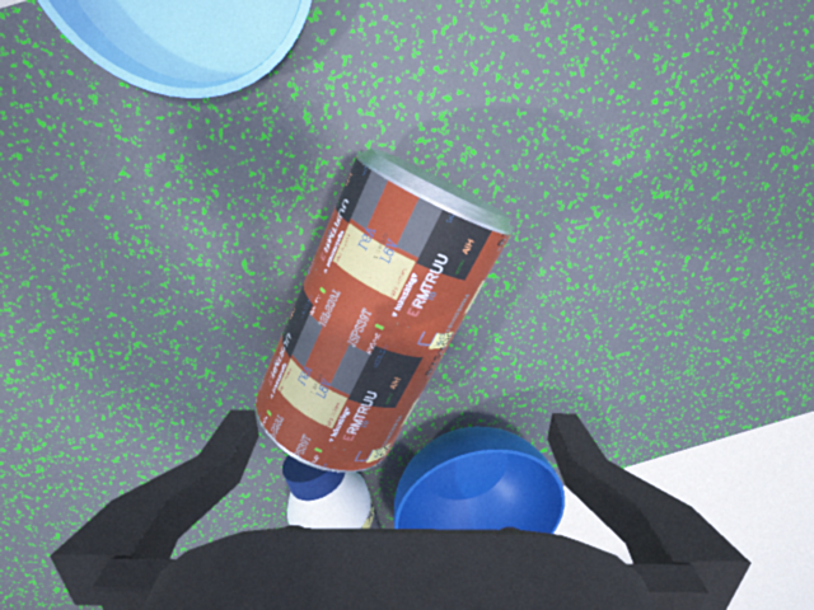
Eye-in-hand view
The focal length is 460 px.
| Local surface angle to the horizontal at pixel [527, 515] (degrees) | 69 deg |
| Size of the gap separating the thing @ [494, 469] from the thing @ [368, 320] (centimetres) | 2.5 centimetres |
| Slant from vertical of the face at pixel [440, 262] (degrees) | 83 deg |
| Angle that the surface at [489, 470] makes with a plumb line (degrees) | 90 deg |
